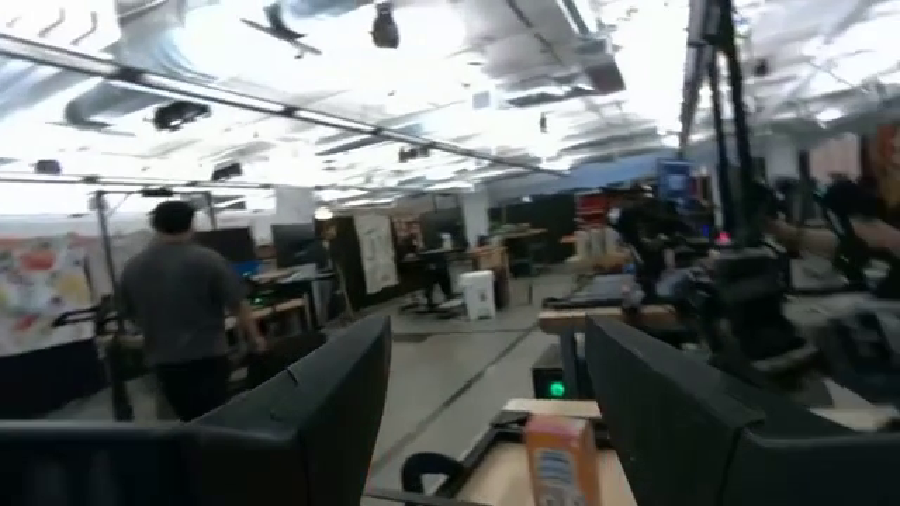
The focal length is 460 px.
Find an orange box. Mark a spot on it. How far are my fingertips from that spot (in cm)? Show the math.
Where the fingertips would meet: at (495, 336), depth ≈ 11.0 cm
Orange box: at (560, 444), depth ≈ 52.6 cm
Ahead = object depth - fingertip depth = 52.6 - 11.0 = 41.6 cm
Right of the fingertips ≈ 11.4 cm
Down from the fingertips ≈ 19.9 cm
Distance = sqrt(ahead^2 + right^2 + down^2) = sqrt(41.6^2 + 11.4^2 + 19.9^2) = 47.5 cm
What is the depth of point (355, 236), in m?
5.707
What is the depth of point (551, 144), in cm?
617.4
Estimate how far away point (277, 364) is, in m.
3.239
